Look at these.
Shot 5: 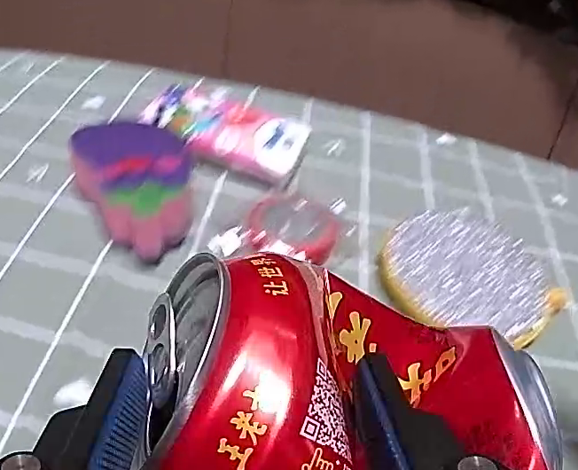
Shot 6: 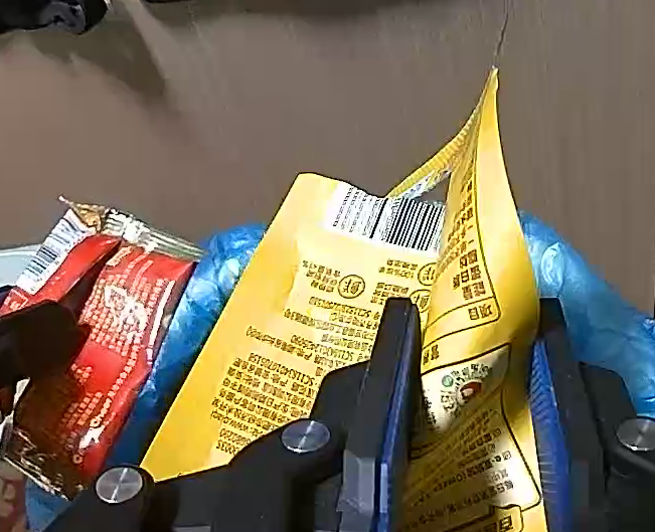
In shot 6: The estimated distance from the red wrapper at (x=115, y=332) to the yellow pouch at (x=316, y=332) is 6.8 centimetres.
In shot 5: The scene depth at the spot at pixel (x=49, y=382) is 21.6 centimetres.
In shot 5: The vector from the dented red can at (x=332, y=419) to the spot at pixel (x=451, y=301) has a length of 19.9 centimetres.
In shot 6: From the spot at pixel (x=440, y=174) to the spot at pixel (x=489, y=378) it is 6.5 centimetres.
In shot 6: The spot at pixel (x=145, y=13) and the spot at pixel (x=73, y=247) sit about 26.4 centimetres from each other.
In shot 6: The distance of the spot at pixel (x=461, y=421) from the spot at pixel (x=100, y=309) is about 11.8 centimetres.
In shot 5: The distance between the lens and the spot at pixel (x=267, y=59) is 67.0 centimetres.
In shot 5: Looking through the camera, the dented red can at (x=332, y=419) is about 10.0 centimetres away.
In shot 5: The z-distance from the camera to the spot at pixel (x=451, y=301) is 28.2 centimetres.
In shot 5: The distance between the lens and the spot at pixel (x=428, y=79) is 62.3 centimetres.
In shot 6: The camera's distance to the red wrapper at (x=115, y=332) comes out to 17.4 centimetres.
